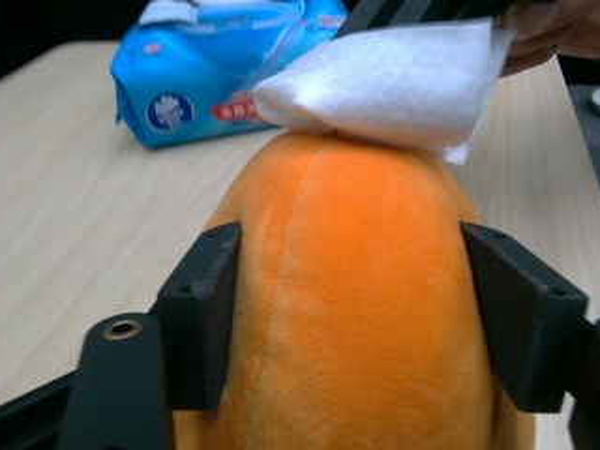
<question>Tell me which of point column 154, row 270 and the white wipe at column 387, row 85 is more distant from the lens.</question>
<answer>Point column 154, row 270</answer>
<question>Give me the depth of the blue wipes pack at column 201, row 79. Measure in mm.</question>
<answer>Approx. 297 millimeters</answer>
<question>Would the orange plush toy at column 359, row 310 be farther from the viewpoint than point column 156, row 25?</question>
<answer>No</answer>
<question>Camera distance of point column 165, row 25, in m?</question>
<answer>Approx. 0.305 meters</answer>
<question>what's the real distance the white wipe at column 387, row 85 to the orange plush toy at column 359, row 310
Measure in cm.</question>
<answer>Approx. 6.3 centimeters</answer>
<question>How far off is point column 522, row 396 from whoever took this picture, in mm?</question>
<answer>Approx. 71 millimeters</answer>
